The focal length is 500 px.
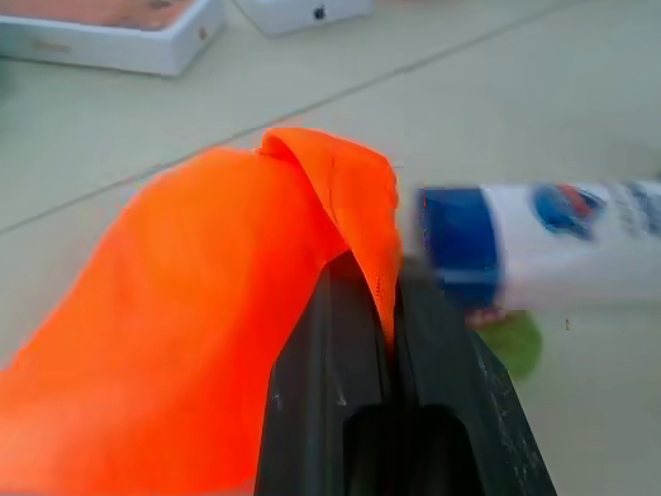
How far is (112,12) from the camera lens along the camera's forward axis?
33.7 centimetres

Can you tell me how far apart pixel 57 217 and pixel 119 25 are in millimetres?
155

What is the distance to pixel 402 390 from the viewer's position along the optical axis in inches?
2.56

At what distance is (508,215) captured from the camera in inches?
6.50

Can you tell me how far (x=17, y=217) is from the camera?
0.24 m

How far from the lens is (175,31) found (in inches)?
12.60

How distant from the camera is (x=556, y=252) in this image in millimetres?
161

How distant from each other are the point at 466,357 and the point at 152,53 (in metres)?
0.32

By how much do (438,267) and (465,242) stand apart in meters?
0.01

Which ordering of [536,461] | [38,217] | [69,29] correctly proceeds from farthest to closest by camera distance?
[69,29] → [38,217] → [536,461]

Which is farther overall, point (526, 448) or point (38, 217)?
point (38, 217)

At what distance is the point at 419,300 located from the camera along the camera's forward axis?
72mm

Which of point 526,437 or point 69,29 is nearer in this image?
point 526,437

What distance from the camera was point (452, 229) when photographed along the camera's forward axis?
0.533 feet

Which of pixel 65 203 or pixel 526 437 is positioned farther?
pixel 65 203

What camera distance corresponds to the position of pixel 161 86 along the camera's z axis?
322 mm

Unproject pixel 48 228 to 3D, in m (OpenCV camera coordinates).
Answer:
(-0.136, -0.010, 0.239)

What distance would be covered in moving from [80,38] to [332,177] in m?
0.31

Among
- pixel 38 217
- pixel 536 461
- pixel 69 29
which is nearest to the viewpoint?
pixel 536 461

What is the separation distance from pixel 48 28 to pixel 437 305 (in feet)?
1.18

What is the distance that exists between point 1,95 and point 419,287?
345 mm

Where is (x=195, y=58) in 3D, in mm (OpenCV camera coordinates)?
(-95, -134, 347)

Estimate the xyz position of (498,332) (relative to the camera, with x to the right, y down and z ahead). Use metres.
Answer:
(0.065, 0.032, 0.195)
